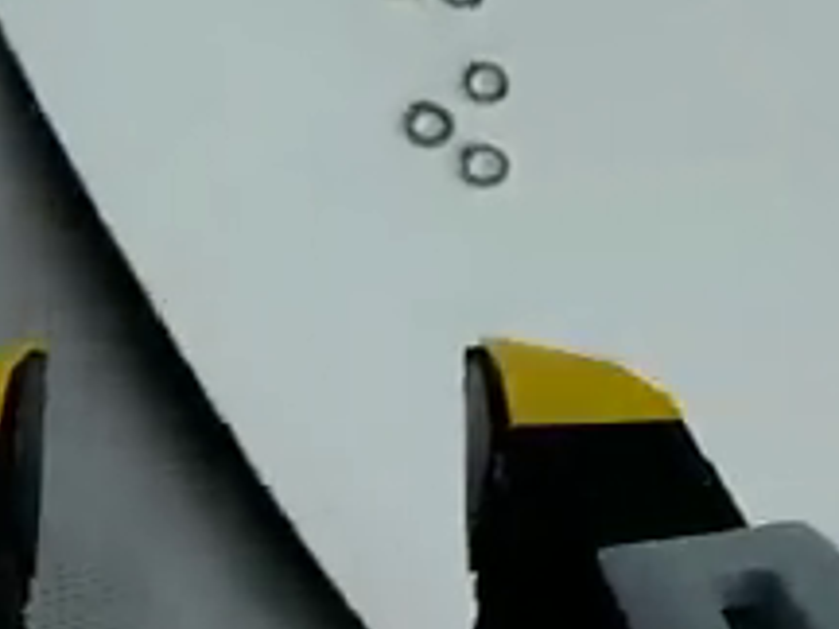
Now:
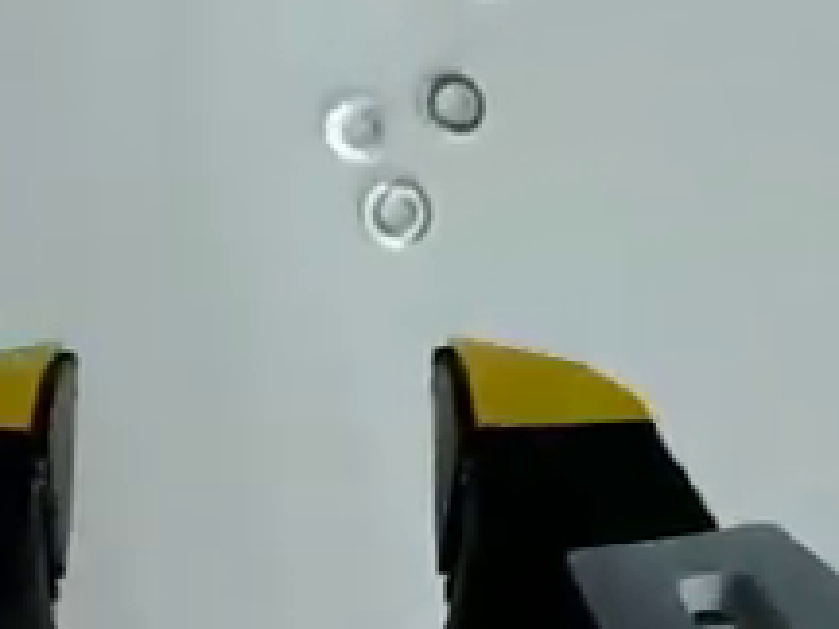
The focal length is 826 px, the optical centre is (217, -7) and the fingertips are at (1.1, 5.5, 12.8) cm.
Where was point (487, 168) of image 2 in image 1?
[535, 121]
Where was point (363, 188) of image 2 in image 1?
[449, 162]
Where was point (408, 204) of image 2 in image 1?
[487, 161]
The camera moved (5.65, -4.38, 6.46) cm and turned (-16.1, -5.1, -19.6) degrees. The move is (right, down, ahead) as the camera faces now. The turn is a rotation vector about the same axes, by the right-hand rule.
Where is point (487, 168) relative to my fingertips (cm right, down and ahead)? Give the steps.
Match in image 1: (535, 121)
Lens distortion: noticeable, but triangulation still works here
Without the rotation = (535, 121) rotated by (16.1, 5.1, 19.6) degrees = (590, 6)
Shift in y = 6 - 168 = -162 px
Pixels from centre = 6 - (-7) = 13 px
Depth = (focal length * move down - pixels from centre * move ahead) / shift = (826 * (-4.38) - 13 * 6.46) / (-162) = (-3617.88 - 83.98) / (-162) = -3701.86 / (-162) = 22.9 cm
Right of the camera ~ 7.9 cm
Down from the camera ~ 5.1 cm
Offset = (right, down, depth) - fingertips = (7.9, 5.1, 22.9) - (1.1, 5.5, 12.8) = (6.8, -0.4, 10.1) cm
If I closed now, would that point be between the fingertips? no
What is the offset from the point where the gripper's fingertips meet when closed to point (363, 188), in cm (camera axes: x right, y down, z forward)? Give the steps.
Match in image 1: (449, 162)
Lens distortion: small
Without the rotation = (449, 162) rotated by (16.1, 5.1, 19.6) degrees = (490, 13)
Shift in y = 13 - 188 = -175 px
Pixels from centre = 13 - (-7) = 20 px
Depth = (focal length * move down - pixels from centre * move ahead) / shift = (826 * (-4.38) - 20 * 6.46) / (-175) = (-3617.88 - 129.2) / (-175) = -3747.08 / (-175) = 21.4 cm
Right of the camera ~ 3.9 cm
Down from the camera ~ 5.2 cm
Offset = (right, down, depth) - fingertips = (3.9, 5.2, 21.4) - (1.1, 5.5, 12.8) = (2.8, -0.3, 8.6) cm
If I closed now, would that point be between the fingertips? no
